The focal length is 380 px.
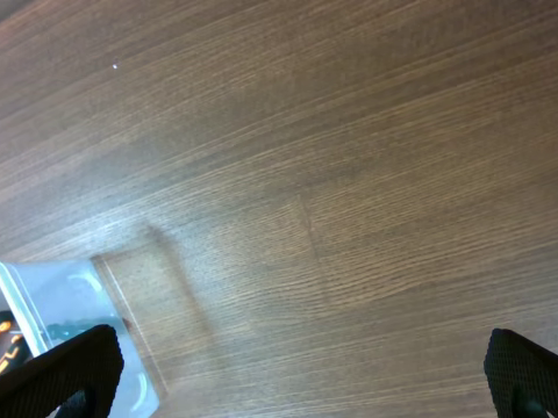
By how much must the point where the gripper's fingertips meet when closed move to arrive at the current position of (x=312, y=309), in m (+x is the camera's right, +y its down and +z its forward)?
(0.022, 0.049, 0.219)

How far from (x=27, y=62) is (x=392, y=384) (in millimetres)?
465

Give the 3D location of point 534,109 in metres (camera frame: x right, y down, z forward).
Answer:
(0.187, -0.073, 0.262)

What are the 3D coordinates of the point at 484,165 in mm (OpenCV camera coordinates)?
(155, -33, 273)

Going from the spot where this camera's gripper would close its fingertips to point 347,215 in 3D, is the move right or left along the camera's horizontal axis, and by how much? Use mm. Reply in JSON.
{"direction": "right", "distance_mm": 49}

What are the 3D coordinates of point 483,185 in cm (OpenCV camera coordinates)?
(15.4, -1.8, 27.3)

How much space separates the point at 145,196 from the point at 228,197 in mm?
83

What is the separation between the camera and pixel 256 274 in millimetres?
328

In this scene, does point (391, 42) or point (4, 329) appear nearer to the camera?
point (391, 42)

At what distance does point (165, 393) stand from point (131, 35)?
1.104ft

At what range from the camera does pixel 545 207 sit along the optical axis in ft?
0.854

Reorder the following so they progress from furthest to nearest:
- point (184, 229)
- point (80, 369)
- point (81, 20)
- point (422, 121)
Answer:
point (81, 20) > point (184, 229) > point (422, 121) > point (80, 369)

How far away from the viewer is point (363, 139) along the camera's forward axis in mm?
300

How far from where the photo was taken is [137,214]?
36.3cm

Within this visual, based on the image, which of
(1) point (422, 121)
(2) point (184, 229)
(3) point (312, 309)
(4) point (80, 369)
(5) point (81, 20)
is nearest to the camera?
(4) point (80, 369)

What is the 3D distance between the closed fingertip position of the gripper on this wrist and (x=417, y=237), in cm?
21.9

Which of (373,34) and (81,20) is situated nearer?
(373,34)

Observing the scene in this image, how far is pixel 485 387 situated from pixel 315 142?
231 mm

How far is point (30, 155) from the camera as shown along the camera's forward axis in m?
0.400

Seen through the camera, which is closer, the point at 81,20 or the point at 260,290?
the point at 260,290

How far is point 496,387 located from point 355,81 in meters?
0.259

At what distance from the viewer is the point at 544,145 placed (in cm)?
26.0

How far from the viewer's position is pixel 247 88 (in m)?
0.329

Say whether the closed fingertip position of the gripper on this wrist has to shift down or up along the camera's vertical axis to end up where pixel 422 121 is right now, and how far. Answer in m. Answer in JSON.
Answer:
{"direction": "up", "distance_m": 0.103}

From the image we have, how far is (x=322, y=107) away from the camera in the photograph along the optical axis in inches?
12.17

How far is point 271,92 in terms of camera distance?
322 millimetres

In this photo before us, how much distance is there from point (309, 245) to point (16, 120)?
33.3 centimetres
